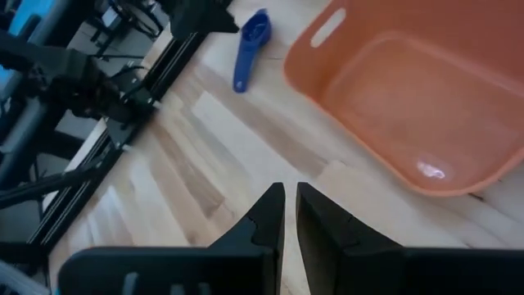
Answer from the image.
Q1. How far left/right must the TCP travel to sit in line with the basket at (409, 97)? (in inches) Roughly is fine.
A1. Right 5 in.

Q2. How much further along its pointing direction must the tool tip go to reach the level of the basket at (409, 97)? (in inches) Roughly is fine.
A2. 7 in.

